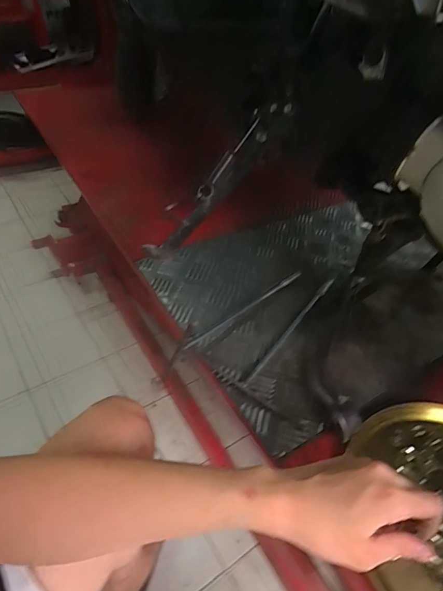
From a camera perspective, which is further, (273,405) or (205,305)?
(205,305)

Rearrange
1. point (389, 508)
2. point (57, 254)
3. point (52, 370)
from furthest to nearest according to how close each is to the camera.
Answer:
1. point (57, 254)
2. point (52, 370)
3. point (389, 508)

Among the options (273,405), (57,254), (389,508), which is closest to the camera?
(389,508)

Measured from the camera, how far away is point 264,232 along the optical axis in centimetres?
73.3

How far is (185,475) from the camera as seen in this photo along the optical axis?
1.060 ft

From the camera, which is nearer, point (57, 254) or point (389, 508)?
point (389, 508)

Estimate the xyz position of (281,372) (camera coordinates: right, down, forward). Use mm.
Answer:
(81, 104, 527)

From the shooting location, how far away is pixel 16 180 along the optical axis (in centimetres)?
153.3

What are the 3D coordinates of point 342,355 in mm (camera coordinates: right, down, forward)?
(174, 87, 561)

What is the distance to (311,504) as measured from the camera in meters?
0.31

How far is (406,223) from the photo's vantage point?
1.588 ft

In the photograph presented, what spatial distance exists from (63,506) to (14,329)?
0.91 meters

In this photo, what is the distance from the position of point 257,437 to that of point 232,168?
31.8 centimetres

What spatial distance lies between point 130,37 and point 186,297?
1.847 feet

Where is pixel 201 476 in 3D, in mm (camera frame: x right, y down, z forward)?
(-17, 149, 323)

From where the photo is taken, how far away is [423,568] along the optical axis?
37.3 cm

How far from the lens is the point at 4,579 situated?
1.027 feet

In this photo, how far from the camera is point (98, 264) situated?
1.26 metres

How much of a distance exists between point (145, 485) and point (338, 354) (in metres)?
0.34

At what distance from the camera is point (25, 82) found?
1.30m

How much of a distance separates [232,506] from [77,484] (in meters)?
0.12

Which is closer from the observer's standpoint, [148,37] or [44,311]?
[148,37]

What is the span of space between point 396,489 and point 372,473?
20mm
